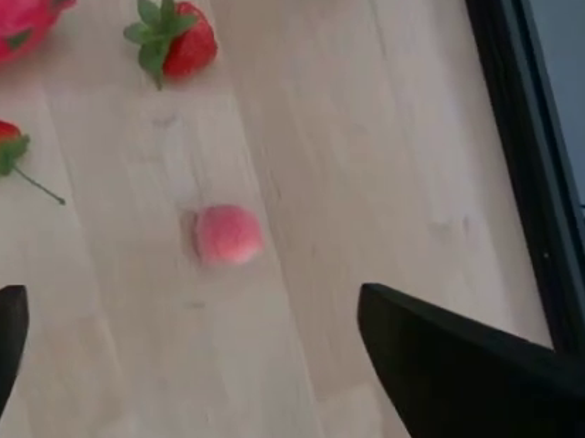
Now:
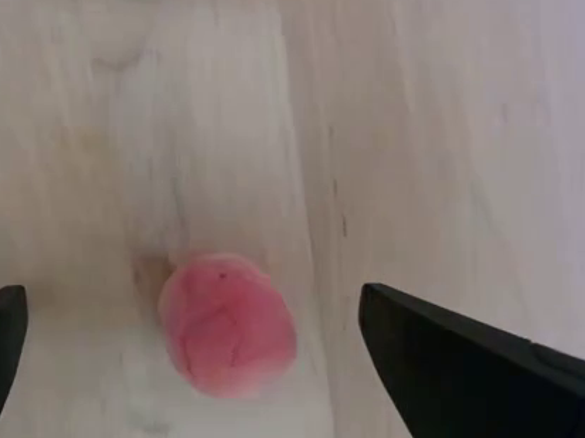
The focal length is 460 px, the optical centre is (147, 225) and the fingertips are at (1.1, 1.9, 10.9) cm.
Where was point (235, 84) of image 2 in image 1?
[219, 129]
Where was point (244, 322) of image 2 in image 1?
[238, 224]
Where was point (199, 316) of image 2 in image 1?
[217, 226]
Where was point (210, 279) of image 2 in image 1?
[220, 211]
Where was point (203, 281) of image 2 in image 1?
[216, 212]
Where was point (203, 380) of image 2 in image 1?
[223, 254]
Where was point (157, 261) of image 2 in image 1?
[190, 213]
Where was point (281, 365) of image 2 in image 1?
[257, 243]
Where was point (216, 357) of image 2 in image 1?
[228, 242]
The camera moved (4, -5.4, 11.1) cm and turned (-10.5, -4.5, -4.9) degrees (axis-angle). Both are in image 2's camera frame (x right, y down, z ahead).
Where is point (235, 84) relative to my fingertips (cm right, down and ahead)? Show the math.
Same point in image 1: (219, 129)
Lens distortion: small
Without the rotation = (219, 129) rotated by (10.5, 4.5, 4.9) degrees = (274, 43)
Parallax in y = 43 - 84 = -41 px
Pixels from centre = 43 - 225 = -182 px
Depth = (focal length * move down - pixels from centre * move ahead) / parallax = (460 * (-5.4) - (-182) * 11.1) / (-41) = (-2484 - (-2020.2)) / (-41) = -463.8 / (-41) = 11.3 cm
Right of the camera = (x - centre x) * depth / focal length = (235 - 147) * 11.3 / 460 = 2.2 cm
Down from the camera = (y - centre y) * depth / focal length = (84 - 225) * 11.3 / 460 = -3.5 cm
Offset = (right, down, depth) - fingertips = (2.2, -3.5, 11.3) - (1.1, 1.9, 10.9) = (1.1, -5.4, 0.4) cm
Would closing now pinch that exact spot? no
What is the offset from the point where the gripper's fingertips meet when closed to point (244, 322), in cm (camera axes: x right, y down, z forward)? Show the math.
Same point in image 1: (238, 224)
Lens distortion: small
Without the rotation = (238, 224) rotated by (10.5, 4.5, 4.9) degrees = (281, 148)
Parallax in y = 148 - 322 = -174 px
Pixels from centre = 148 - 225 = -77 px
Depth = (focal length * move down - pixels from centre * move ahead) / parallax = (460 * (-5.4) - (-77) * 11.1) / (-174) = (-2484 - (-854.7)) / (-174) = -1629.3 / (-174) = 9.4 cm
Right of the camera = (x - centre x) * depth / focal length = (244 - 147) * 9.4 / 460 = 2.0 cm
Down from the camera = (y - centre y) * depth / focal length = (322 - 225) * 9.4 / 460 = 2.0 cm
Offset = (right, down, depth) - fingertips = (2.0, 2.0, 9.4) - (1.1, 1.9, 10.9) = (0.9, 0.1, -1.5) cm
Would closing now pinch that exact spot? yes
